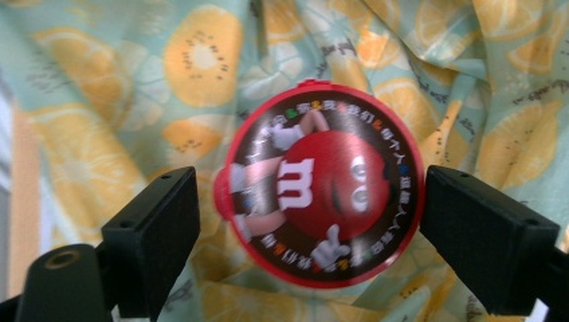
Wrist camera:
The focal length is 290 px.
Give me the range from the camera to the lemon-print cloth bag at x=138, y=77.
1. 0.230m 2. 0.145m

2

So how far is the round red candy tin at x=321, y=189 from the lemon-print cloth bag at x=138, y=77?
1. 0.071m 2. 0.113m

2

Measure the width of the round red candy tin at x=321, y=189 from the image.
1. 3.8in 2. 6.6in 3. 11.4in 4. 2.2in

4

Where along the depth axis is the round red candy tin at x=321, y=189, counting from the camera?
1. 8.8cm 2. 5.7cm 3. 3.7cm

1

